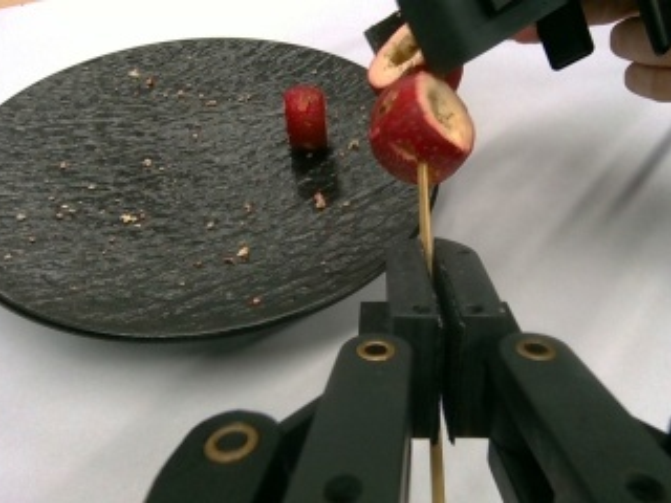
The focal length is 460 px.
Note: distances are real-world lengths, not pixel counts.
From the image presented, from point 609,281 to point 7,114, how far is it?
0.288 m

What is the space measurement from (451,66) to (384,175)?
0.369 feet

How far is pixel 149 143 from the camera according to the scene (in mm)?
235

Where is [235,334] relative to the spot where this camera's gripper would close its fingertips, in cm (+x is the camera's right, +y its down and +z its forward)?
(-5.3, 2.0, 4.3)

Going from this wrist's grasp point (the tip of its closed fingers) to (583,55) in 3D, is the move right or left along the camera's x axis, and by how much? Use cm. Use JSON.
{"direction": "right", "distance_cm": 8.1}

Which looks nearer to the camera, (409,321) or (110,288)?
(409,321)

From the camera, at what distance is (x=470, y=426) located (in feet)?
0.257

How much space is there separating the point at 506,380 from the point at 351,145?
187mm

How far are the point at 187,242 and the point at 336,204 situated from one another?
0.214 feet

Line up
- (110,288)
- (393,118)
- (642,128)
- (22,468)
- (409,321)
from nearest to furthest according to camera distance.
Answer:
(409,321) → (393,118) → (22,468) → (110,288) → (642,128)

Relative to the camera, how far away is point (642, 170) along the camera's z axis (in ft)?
0.818

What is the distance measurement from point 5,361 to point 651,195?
30.5 cm

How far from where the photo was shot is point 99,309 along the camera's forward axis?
0.525ft

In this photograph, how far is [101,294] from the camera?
16.7 cm

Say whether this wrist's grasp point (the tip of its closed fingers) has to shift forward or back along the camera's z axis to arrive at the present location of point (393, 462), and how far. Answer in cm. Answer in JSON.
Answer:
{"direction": "back", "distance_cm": 6.2}

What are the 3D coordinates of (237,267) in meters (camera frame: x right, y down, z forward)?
(-0.038, 0.006, 0.183)

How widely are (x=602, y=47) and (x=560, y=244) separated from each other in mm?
244

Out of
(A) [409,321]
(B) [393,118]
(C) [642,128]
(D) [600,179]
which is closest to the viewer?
(A) [409,321]

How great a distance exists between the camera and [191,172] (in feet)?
0.733

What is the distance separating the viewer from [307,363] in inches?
6.73

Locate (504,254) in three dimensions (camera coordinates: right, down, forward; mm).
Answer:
(79, 2, 207)

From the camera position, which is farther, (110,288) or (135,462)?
(110,288)

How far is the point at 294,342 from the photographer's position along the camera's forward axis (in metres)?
0.176

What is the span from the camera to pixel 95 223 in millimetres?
197

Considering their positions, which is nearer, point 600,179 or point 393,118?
point 393,118

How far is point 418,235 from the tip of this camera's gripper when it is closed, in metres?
0.079

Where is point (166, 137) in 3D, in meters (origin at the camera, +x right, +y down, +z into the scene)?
(-0.085, -0.058, 0.239)
